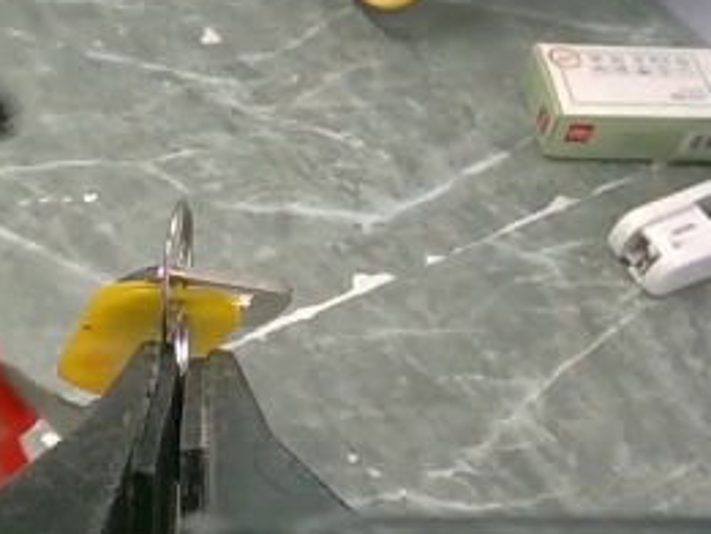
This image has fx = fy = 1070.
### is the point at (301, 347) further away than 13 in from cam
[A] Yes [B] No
[A]

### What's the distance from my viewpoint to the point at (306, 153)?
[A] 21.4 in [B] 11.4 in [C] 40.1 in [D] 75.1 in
[A]

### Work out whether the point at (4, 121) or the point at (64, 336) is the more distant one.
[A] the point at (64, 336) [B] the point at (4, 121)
[A]

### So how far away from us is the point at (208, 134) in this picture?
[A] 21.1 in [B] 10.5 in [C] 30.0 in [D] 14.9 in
[A]

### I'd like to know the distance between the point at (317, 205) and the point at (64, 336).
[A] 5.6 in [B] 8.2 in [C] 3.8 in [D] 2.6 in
[A]

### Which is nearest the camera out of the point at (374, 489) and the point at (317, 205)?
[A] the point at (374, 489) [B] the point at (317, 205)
[A]

